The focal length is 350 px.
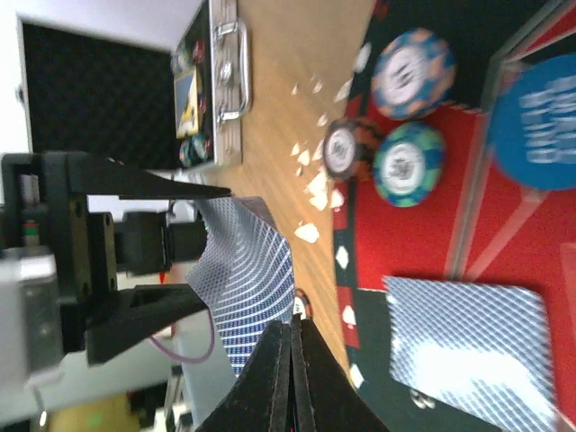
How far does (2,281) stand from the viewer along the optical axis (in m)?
0.102

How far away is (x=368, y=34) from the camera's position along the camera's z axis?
0.713 feet

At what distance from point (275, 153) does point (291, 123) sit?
0.127 feet

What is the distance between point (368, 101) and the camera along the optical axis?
0.222 m

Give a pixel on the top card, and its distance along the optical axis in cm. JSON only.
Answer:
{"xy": [247, 270], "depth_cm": 15.2}

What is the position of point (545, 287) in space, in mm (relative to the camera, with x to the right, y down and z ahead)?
(101, 28, 137)

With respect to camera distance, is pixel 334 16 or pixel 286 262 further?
pixel 334 16

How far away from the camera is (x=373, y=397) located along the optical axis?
0.232 m

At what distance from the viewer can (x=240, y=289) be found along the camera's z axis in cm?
15.5

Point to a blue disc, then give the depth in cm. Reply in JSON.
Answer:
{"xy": [540, 121], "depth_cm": 13.2}

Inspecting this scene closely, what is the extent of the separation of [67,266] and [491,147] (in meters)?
0.197

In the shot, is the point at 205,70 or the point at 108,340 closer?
the point at 108,340

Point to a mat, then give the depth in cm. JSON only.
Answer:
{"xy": [396, 238], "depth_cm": 20.7}

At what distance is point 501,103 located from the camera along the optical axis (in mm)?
145

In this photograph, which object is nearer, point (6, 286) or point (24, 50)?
point (6, 286)

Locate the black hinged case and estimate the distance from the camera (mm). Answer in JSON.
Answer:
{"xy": [216, 80], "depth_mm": 400}

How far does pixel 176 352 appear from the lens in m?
0.879

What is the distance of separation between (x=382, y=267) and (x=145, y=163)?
458 millimetres

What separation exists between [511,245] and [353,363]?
0.145m

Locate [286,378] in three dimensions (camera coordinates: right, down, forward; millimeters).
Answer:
(-1, 30, 66)

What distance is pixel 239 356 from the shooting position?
0.135 metres
